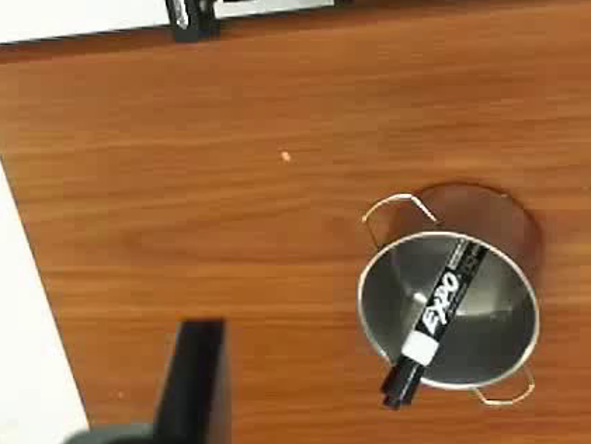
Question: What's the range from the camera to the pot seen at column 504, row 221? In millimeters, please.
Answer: 552

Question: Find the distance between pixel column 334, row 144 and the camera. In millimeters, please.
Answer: 589

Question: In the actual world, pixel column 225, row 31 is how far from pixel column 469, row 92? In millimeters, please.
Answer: 142

